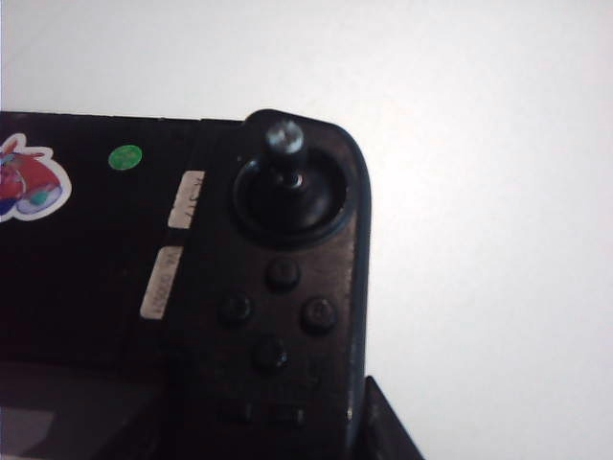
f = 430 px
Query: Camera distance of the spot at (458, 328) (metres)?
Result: 0.131 m
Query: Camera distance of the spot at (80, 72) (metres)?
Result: 0.186 m
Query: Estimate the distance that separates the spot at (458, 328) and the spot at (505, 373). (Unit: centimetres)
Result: 1.7 cm
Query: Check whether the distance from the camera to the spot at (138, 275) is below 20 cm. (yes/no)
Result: yes
